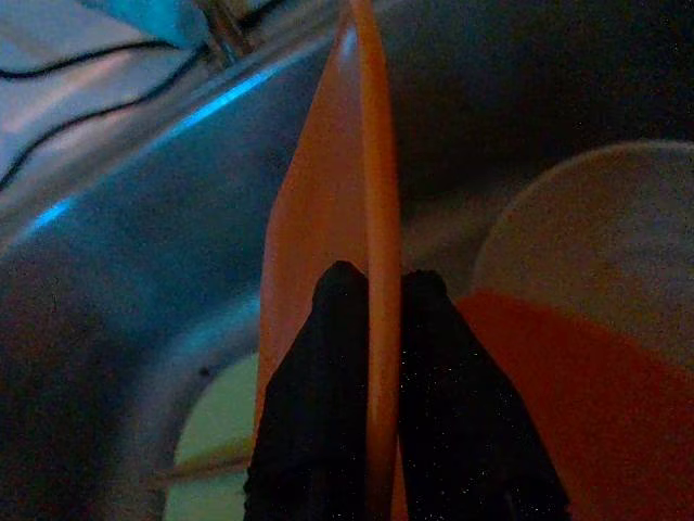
<question>Estimate the camera's range to the spot at (159,51). No need to be exact.</question>
<answer>In camera coordinates, the spot at (159,51) has a depth of 32 centimetres.</answer>
<question>Distance from camera to the spot at (350,340): does it exceed 3 centimetres?</question>
<answer>Yes</answer>
<question>Quick one: the spot at (190,477) nearer the lens than the spot at (207,292)?</question>
<answer>Yes</answer>
